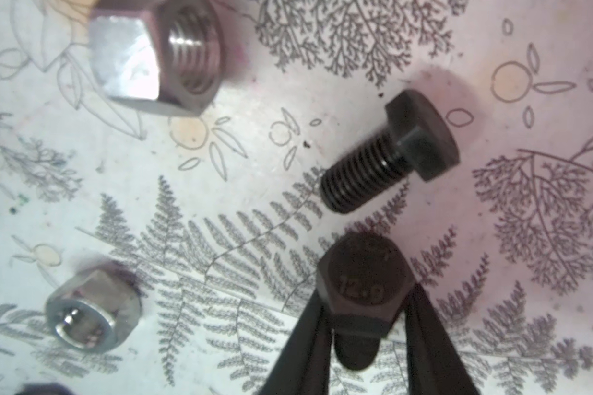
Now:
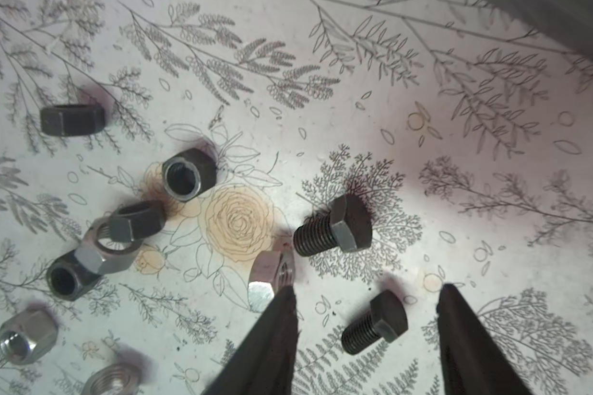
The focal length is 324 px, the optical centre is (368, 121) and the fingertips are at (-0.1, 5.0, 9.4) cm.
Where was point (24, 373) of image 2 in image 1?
out of view
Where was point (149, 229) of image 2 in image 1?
out of view
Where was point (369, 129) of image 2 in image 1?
out of view
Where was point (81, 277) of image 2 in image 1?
out of view
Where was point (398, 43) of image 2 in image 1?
out of view
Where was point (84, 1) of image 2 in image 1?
out of view
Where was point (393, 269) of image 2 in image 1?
[433, 52]
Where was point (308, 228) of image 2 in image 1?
out of view
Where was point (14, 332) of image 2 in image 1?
out of view
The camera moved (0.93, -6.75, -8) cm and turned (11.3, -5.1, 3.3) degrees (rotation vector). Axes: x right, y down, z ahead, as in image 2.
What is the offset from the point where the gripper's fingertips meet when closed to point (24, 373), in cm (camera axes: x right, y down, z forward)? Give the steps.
Same point in image 1: out of view, so can't triangulate
Estimated depth ≈ 19.6 cm
Right of the camera ≈ -20.9 cm
Down from the camera ≈ 14.3 cm
From the fingertips = (right, down, depth) − fingertips = (-20.9, 14.3, 19.6) − (-0.1, 5.0, 9.4) = (-20.8, 9.3, 10.2) cm
Is that point where the fingertips would close? no
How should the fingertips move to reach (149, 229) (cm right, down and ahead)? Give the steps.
Same point in image 1: out of view, so can't triangulate
Estimated depth ≈ 15.4 cm
Right of the camera ≈ -10.4 cm
Down from the camera ≈ 4.8 cm
From the fingertips = (right, down, depth) − fingertips = (-10.4, 4.8, 15.4) − (-0.1, 5.0, 9.4) = (-10.3, -0.2, 6.0) cm
Is that point where the fingertips would close? no
